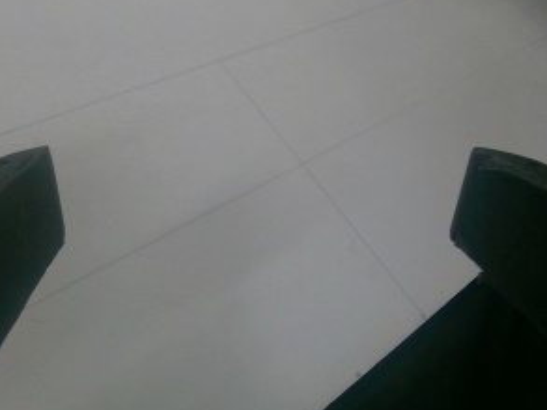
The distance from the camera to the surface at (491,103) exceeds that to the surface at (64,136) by 11.2 cm.
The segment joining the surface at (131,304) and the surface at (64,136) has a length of 10.1 cm.
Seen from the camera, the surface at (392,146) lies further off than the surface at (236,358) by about 9.0 cm.
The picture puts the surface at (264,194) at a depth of 22.9 cm.
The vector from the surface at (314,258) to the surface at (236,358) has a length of 6.7 cm.
